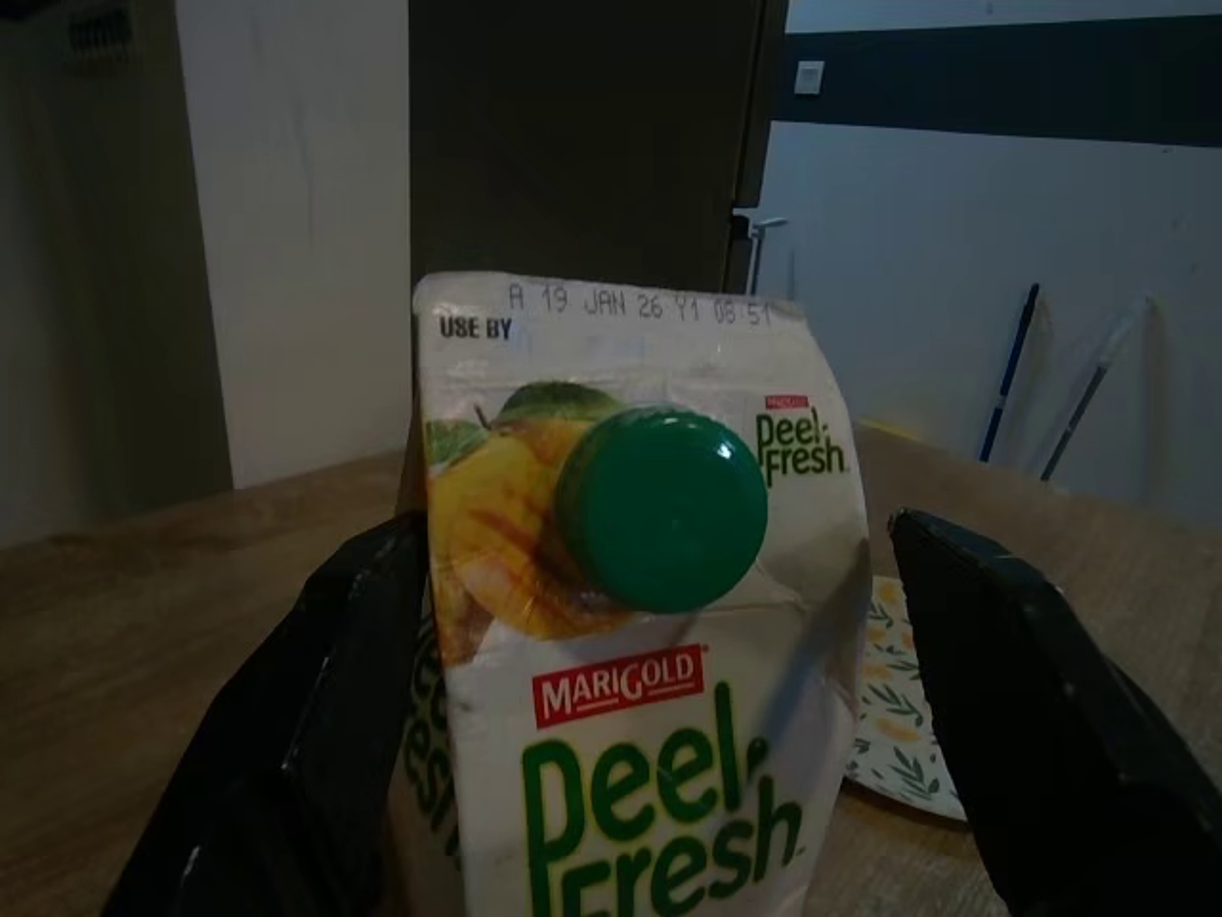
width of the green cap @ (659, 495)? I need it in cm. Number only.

2.7

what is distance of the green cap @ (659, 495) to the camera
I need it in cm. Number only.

9.4

